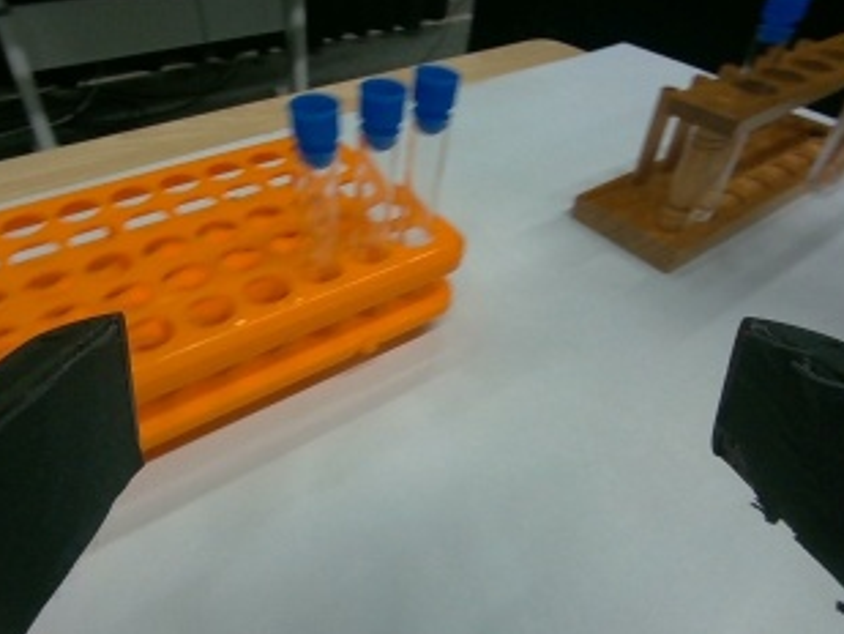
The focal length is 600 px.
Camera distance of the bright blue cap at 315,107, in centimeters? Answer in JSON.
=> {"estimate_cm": 18.1}
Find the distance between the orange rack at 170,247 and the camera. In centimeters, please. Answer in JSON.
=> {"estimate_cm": 24.3}
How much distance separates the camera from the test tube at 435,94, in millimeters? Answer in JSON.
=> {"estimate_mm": 200}
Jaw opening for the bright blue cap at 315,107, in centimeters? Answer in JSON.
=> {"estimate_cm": 1.3}
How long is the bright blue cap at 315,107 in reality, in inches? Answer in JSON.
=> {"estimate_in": 0.9}
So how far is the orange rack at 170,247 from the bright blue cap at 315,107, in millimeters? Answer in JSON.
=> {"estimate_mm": 97}
